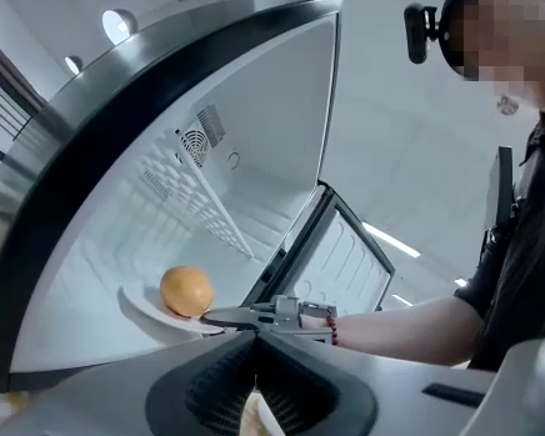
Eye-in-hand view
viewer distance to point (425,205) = 278.6 cm
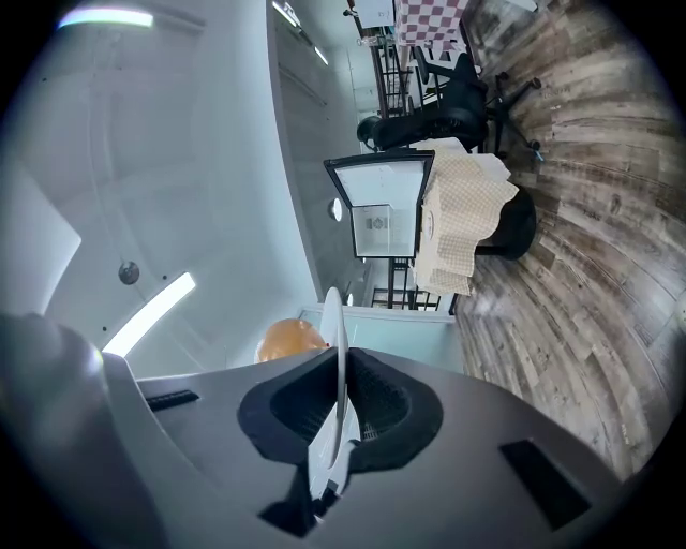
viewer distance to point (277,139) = 153.9 cm
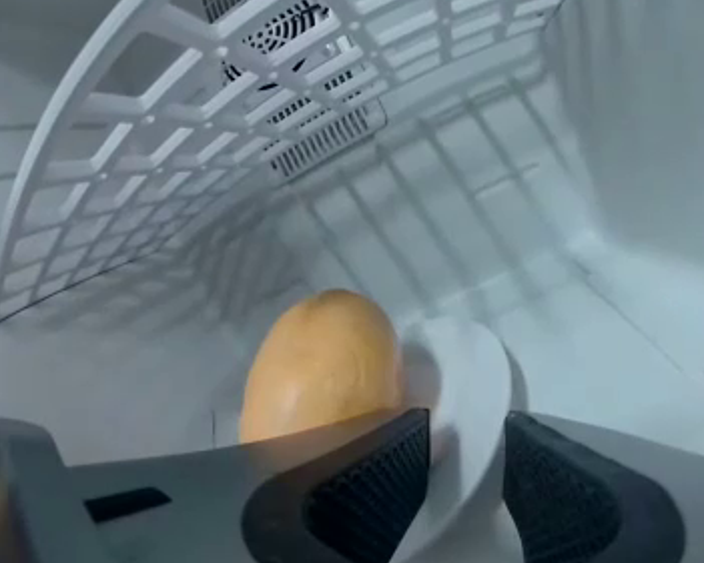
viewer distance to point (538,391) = 11.7 cm
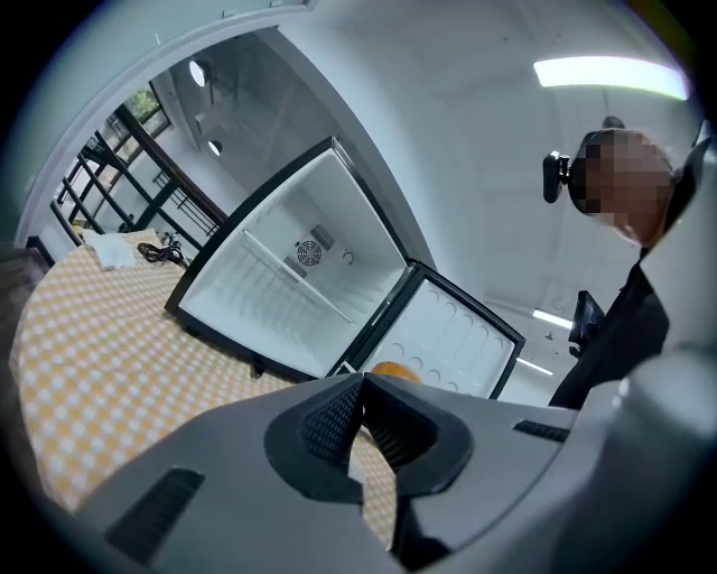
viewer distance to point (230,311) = 34.6 cm
